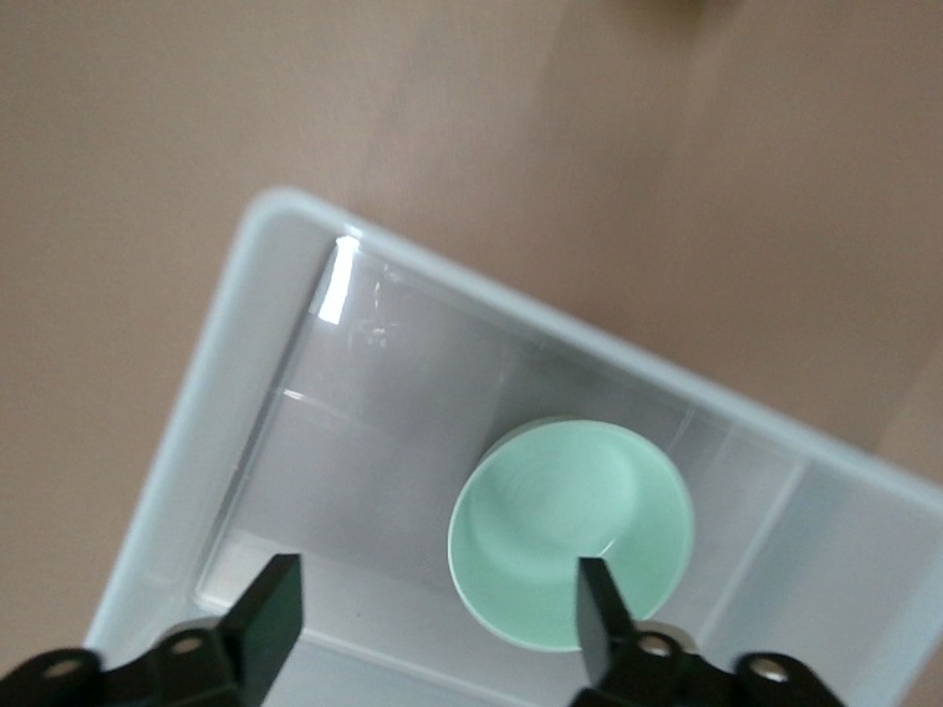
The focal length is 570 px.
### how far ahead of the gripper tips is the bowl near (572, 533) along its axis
0.155 meters

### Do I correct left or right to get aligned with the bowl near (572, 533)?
Right

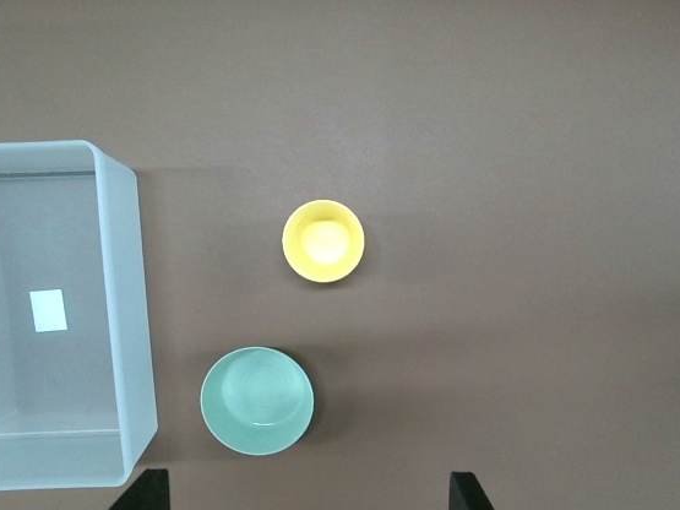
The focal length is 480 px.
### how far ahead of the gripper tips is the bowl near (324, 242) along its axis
0.363 meters

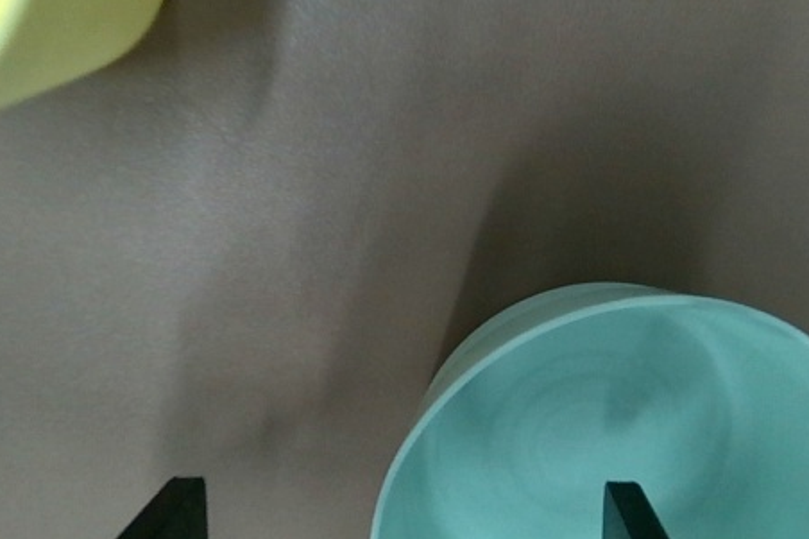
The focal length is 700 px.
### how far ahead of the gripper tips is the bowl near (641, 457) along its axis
0.034 meters

